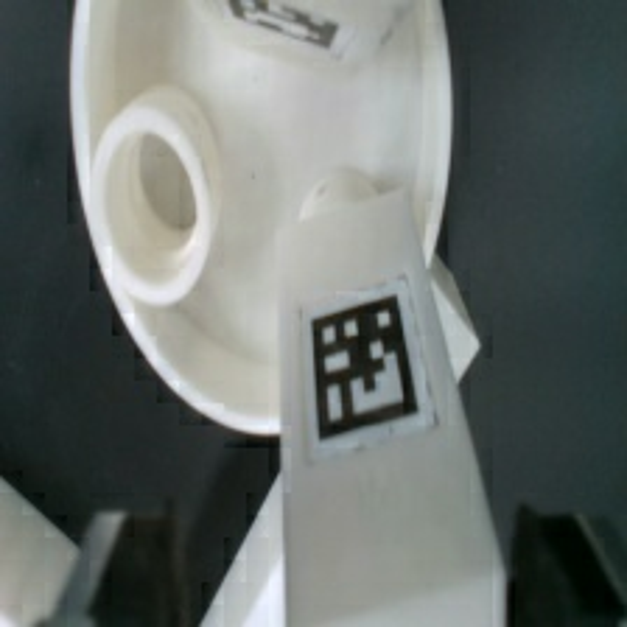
### Does the seat at <281, 141> sit beyond the 30 cm mark from the camera? Yes or no?
No.

### Let me know the depth of the empty round socket at <155, 186>. Report lengths in centimeters.
14.7

### Checking: how far is the point at <29, 303> from my camera right now? Report lengths in centimeters.
16.3

### Can you measure the seat at <281, 141> to the empty round socket at <155, 186>? Report lengths in centimeters.
4.3

### How far is the point at <135, 480> from me, looking through this camera? Report lengths in centimeters.
18.4

### Distance from camera to the point at <82, 452> minus distance to the point at <328, 438>: what is it? Report lengths in centimeters.
9.3

